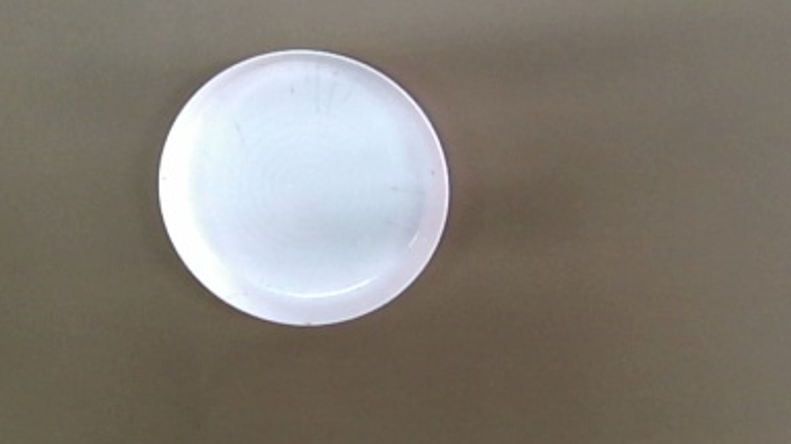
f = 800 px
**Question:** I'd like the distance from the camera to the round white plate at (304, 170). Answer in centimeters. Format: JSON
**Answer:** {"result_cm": 52.6}

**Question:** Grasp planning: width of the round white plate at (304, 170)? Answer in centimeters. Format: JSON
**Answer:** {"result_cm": 18.5}

